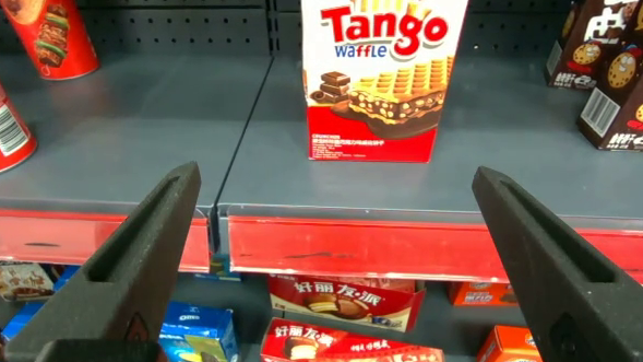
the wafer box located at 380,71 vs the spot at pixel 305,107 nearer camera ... the wafer box located at 380,71
